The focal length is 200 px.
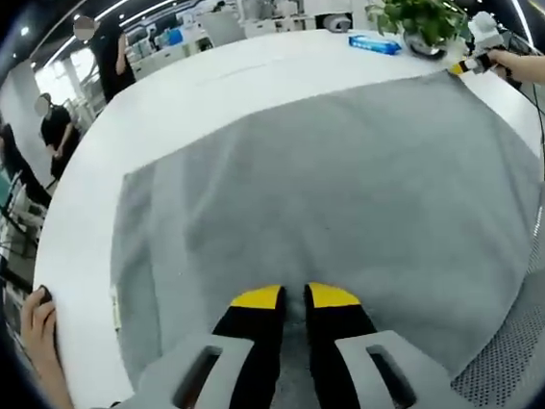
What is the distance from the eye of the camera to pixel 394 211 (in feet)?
0.451

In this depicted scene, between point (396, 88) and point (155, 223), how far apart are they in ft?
1.324

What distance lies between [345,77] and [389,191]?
0.878 feet

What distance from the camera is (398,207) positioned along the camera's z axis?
0.456ft

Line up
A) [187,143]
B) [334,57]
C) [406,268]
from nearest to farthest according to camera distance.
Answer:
[406,268] < [187,143] < [334,57]

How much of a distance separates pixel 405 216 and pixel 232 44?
98.4cm

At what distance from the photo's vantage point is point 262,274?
0.422 feet

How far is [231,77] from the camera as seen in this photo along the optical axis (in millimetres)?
367

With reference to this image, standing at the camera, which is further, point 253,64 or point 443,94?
point 253,64

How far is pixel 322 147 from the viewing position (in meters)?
0.189

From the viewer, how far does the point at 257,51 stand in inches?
20.16

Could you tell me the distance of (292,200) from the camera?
0.159 m

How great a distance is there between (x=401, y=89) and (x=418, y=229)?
279 millimetres

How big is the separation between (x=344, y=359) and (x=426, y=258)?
0.112 meters

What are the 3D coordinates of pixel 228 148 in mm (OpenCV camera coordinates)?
(-48, -60, 211)

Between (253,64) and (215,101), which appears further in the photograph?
(253,64)

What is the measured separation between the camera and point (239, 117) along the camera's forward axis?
247 millimetres

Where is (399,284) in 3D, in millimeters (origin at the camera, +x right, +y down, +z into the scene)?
(82, 53, 107)

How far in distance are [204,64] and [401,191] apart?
2.168 ft

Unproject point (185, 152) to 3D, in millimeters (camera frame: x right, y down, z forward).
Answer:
(-106, -61, 223)

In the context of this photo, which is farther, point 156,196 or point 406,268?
point 156,196

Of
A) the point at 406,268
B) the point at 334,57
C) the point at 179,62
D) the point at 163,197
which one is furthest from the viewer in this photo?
the point at 179,62

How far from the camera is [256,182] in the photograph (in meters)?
0.176
